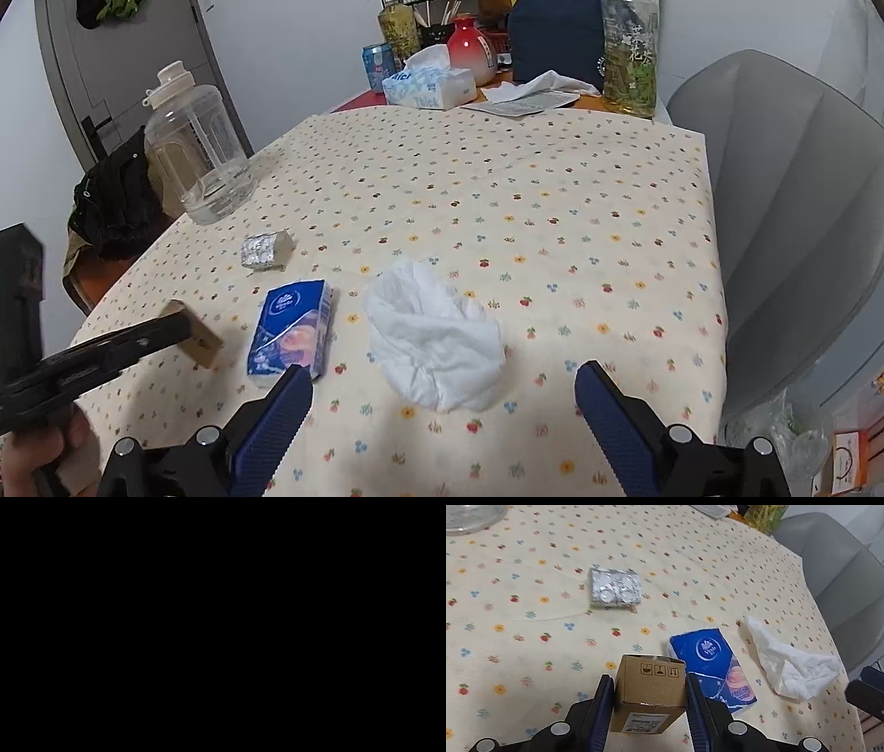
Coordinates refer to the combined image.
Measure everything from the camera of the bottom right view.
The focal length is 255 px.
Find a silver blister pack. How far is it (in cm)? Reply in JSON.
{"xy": [614, 592], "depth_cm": 20.4}
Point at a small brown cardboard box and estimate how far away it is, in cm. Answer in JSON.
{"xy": [651, 696], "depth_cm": 11.0}
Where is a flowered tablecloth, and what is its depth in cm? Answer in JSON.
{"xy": [482, 621], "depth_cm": 16.4}
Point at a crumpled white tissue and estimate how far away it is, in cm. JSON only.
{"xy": [792, 667], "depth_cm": 20.1}
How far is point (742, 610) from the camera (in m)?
0.291
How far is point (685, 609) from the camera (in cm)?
25.5
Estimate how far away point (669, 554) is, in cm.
31.9
